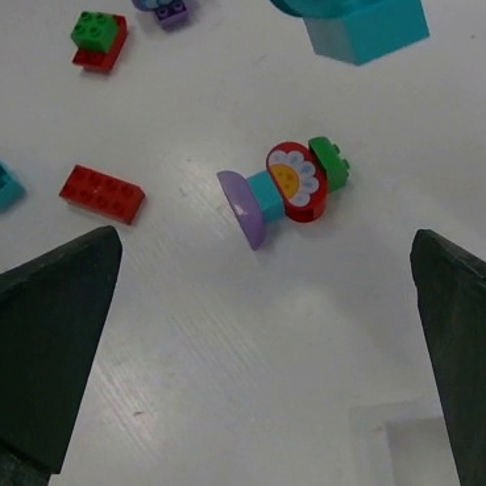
Q: Move the green brick at (94, 33), not the camera: which way, horizontally, gets it centred in the image?
A: right
Q: Does the green brick at (94, 33) measure less than 0.02 m in width?
A: No.
